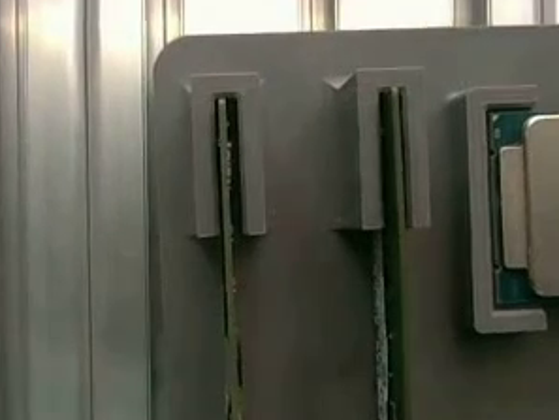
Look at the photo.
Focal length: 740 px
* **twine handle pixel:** no twine handle visible
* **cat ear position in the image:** not in the image
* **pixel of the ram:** [230, 287]
